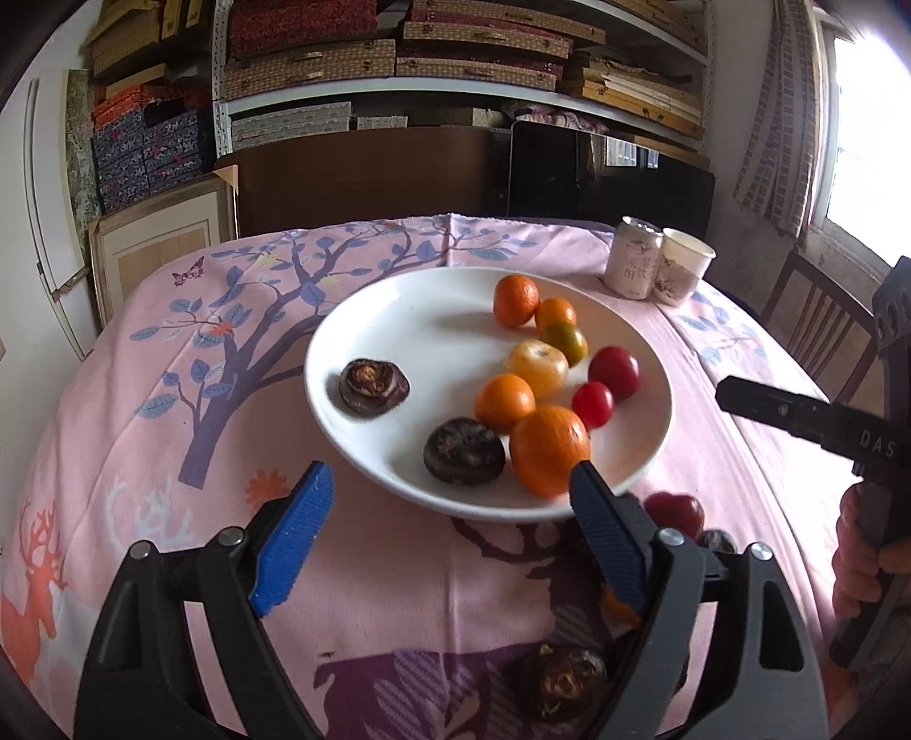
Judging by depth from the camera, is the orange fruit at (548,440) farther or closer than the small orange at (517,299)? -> Closer
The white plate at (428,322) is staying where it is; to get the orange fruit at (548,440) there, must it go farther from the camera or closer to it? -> Farther
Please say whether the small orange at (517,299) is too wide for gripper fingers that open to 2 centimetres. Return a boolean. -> True
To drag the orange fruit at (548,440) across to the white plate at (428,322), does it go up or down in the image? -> Up
